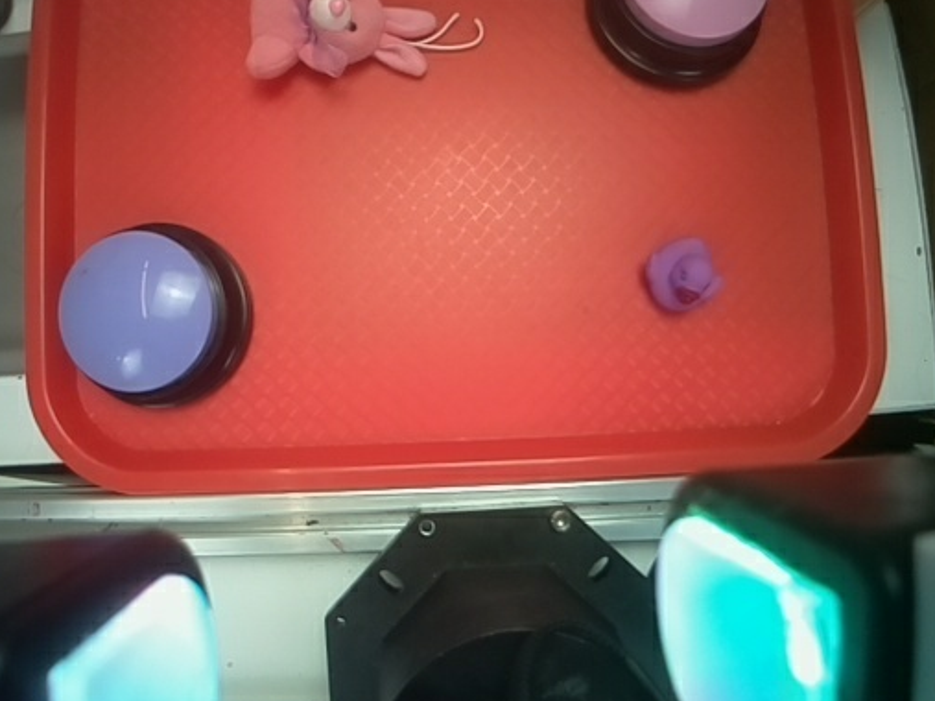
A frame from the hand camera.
Question: A card covers exactly one half of the image, right or left. Which half must it be if the duck is hidden?
Answer: right

Question: After turning this image 90 degrees to the right, is the duck in the top or bottom half?
Answer: bottom

